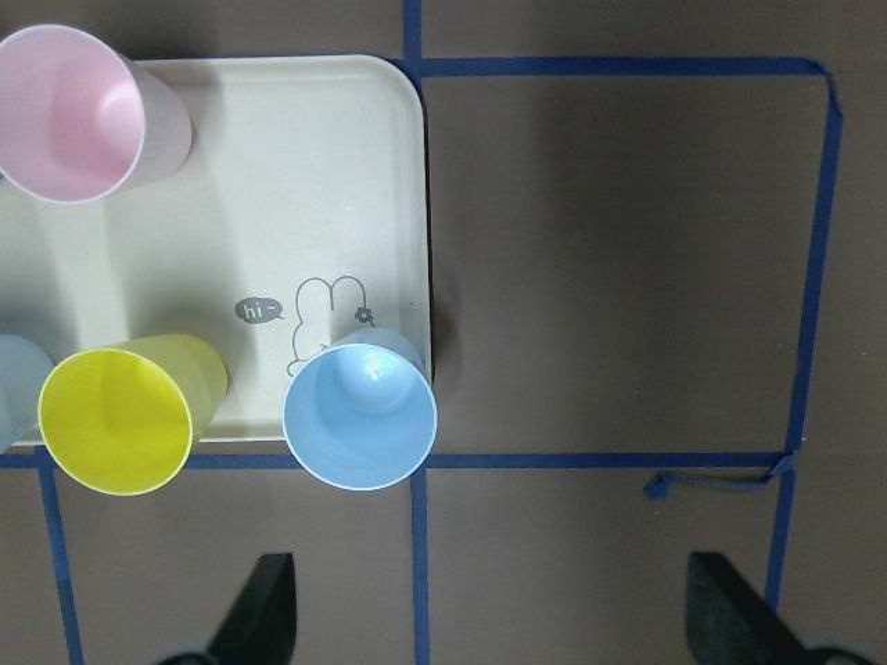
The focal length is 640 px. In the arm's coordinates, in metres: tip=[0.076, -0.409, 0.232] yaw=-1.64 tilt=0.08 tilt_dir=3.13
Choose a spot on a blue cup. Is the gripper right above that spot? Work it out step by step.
Blue cup: at (361, 416)
Where the gripper would land: (467, 354)
Error right in the picture ≈ -0.067 m
Error up in the picture ≈ -0.035 m
Picture right, in the arm's axes = (cos(yaw), sin(yaw)) = (cos(-1.64), sin(-1.64)) = (-0.069, -0.998)
Picture up, in the arm's axes = (-sin(yaw), cos(yaw)) = (0.998, -0.069)
Move = error right * picture right + error up * picture up = -0.067 * (-0.069, -0.998) + (-0.035) * (0.998, -0.069) = (-0.030, 0.069) m
Target = tip + move = (0.076, -0.409) + (-0.030, 0.069) = (0.046, -0.340) m
Length of the move = sqrt((-0.030)^2 + 0.069^2) = 0.075 m
Lined up (within 0.02 m)? 0.075 >= 0.02, so no
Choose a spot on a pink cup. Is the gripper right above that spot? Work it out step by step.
Pink cup: at (69, 111)
Where the gripper would land: (467, 354)
Error right in the picture ≈ -0.206 m
Error up in the picture ≈ 0.143 m
Picture right, in the arm's axes = (cos(yaw), sin(yaw)) = (cos(-1.64), sin(-1.64)) = (-0.069, -0.998)
Picture up, in the arm's axes = (-sin(yaw), cos(yaw)) = (0.998, -0.069)
Move = error right * picture right + error up * picture up = -0.206 * (-0.069, -0.998) + 0.143 * (0.998, -0.069) = (0.157, 0.196) m
Target = tip + move = (0.076, -0.409) + (0.157, 0.196) = (0.233, -0.213) m
Length of the move = sqrt(0.157^2 + 0.196^2) = 0.251 m
Lined up (within 0.02 m)? 0.251 >= 0.02, so no
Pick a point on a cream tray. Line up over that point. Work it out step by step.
Cream tray: at (333, 180)
Where the gripper would land: (467, 354)
Error right in the picture ≈ -0.077 m
Error up in the picture ≈ 0.106 m
Picture right, in the arm's axes = (cos(yaw), sin(yaw)) = (cos(-1.64), sin(-1.64)) = (-0.069, -0.998)
Picture up, in the arm's axes = (-sin(yaw), cos(yaw)) = (0.998, -0.069)
Move = error right * picture right + error up * picture up = -0.077 * (-0.069, -0.998) + 0.106 * (0.998, -0.069) = (0.111, 0.070) m
Target = tip + move = (0.076, -0.409) + (0.111, 0.070) = (0.187, -0.339) m
Length of the move = sqrt(0.111^2 + 0.070^2) = 0.131 m
Lined up before moving (within 0.02 m)? 0.131 >= 0.02, so no
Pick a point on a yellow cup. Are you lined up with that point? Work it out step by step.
Yellow cup: at (118, 416)
Where the gripper would land: (467, 354)
Error right in the picture ≈ -0.197 m
Error up in the picture ≈ -0.022 m
Picture right, in the arm's axes = (cos(yaw), sin(yaw)) = (cos(-1.64), sin(-1.64)) = (-0.069, -0.998)
Picture up, in the arm's axes = (-sin(yaw), cos(yaw)) = (0.998, -0.069)
Move = error right * picture right + error up * picture up = -0.197 * (-0.069, -0.998) + (-0.022) * (0.998, -0.069) = (-0.008, 0.198) m
Target = tip + move = (0.076, -0.409) + (-0.008, 0.198) = (0.068, -0.211) m
Length of the move = sqrt((-0.008)^2 + 0.198^2) = 0.198 m
Lined up (within 0.02 m)? 0.198 >= 0.02, so no
